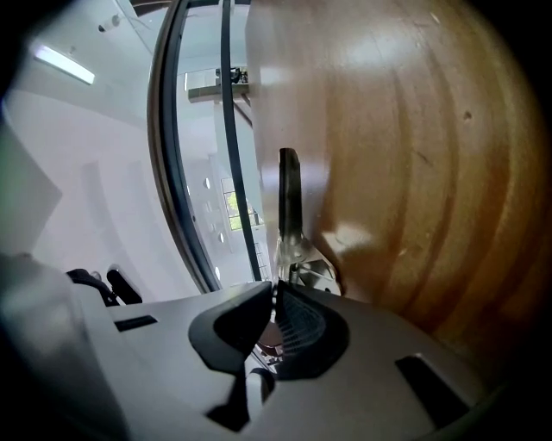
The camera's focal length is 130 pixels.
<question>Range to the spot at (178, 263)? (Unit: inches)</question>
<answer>Around 143.7 in</answer>
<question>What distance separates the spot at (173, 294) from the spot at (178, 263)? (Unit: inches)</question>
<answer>Around 40.5 in</answer>
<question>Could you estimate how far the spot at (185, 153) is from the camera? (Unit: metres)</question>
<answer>Around 3.476 m</answer>
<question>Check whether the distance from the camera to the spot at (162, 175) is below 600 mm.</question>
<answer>Yes</answer>
